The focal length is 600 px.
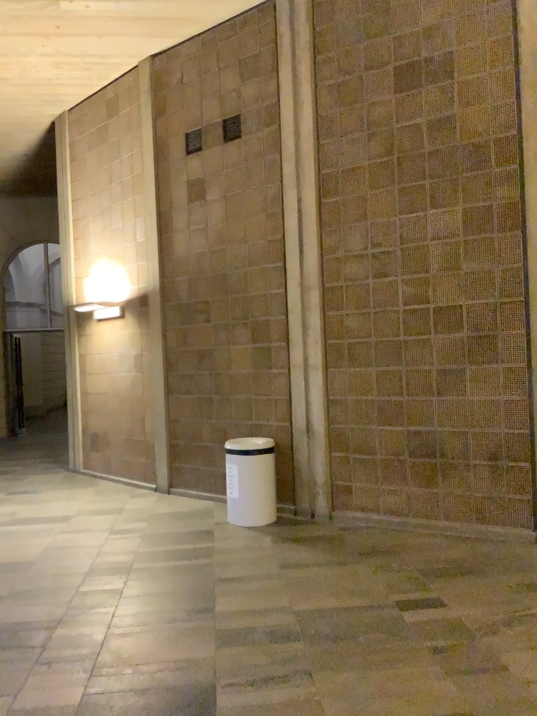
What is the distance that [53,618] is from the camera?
3.43 m

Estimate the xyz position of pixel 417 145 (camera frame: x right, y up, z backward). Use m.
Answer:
(1.24, 1.70, -4.95)

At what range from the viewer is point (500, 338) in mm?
4602

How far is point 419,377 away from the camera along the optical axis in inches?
195

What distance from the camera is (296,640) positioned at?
309 cm

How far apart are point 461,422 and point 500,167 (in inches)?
78.8

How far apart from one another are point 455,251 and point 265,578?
287 cm

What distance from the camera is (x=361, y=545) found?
14.9 ft

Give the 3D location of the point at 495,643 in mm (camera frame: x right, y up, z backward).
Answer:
(1137, -1464, -2982)

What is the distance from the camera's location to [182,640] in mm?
3139

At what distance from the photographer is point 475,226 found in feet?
15.4

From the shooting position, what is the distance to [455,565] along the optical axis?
4070 mm

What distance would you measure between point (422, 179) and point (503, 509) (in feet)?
8.89

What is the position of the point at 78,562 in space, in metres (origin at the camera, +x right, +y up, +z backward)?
(-1.38, -1.55, -4.36)

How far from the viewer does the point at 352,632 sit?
3.16m

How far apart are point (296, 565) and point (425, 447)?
151cm

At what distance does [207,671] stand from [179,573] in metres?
1.28
